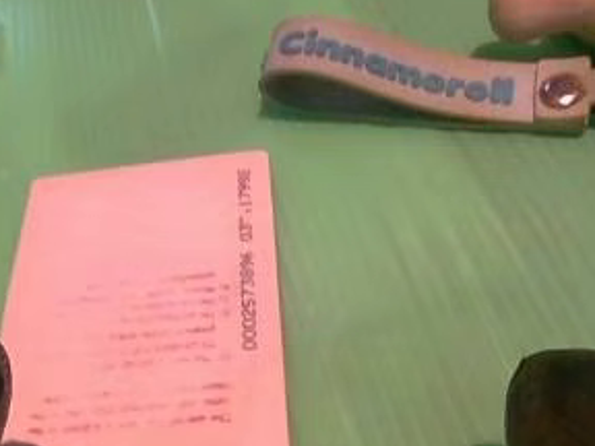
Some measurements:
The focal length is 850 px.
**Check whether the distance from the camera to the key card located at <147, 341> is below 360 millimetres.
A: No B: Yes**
B

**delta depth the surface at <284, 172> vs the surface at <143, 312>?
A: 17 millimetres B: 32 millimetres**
B

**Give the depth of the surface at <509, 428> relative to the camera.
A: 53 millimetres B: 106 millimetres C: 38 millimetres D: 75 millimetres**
B

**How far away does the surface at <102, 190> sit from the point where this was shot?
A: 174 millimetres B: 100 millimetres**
A

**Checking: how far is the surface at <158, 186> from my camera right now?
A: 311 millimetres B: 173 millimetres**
B

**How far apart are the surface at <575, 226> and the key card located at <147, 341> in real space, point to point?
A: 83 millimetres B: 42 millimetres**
A

